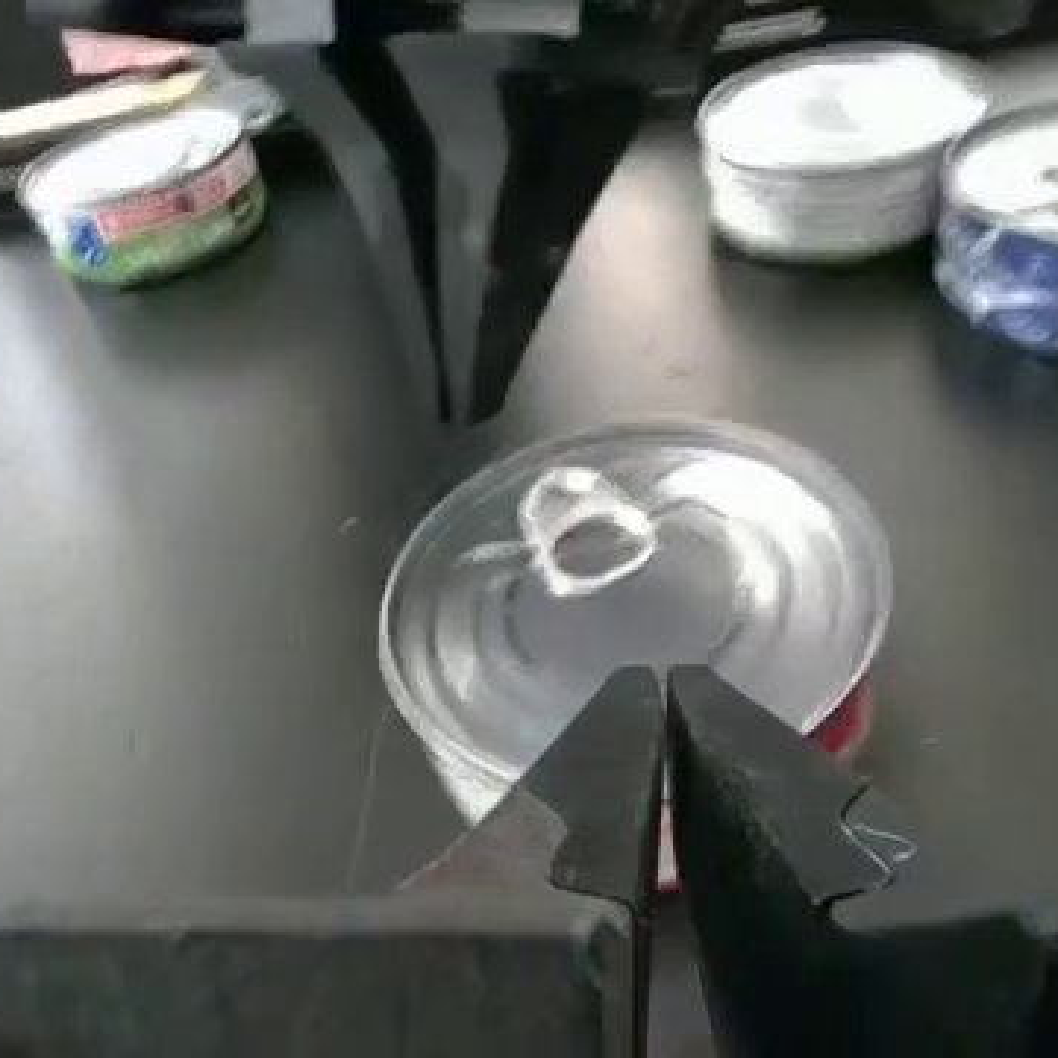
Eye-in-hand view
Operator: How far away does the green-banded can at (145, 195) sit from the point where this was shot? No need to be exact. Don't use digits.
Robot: Thirty-three centimetres
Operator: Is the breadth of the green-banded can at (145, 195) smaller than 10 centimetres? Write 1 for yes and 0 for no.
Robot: 1
